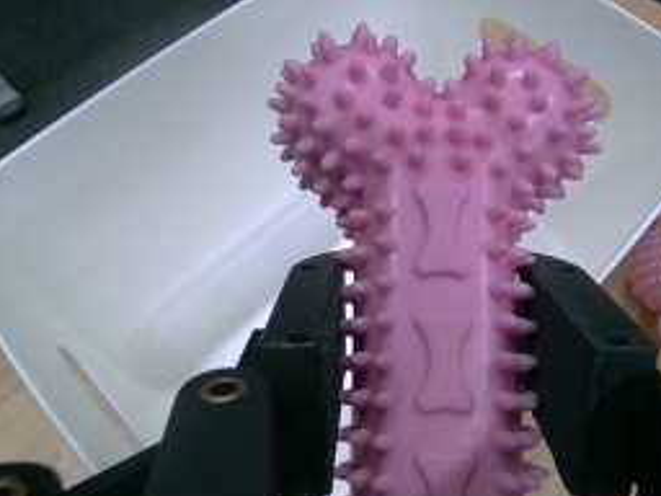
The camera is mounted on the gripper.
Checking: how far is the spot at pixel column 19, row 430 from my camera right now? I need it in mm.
315 mm
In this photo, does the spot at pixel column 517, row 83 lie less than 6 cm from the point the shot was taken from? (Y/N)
N
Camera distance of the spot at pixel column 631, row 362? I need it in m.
0.066 m
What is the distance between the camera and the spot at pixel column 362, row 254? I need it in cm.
7.9 cm
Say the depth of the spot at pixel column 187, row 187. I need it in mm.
290 mm
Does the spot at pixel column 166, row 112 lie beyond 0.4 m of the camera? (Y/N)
N
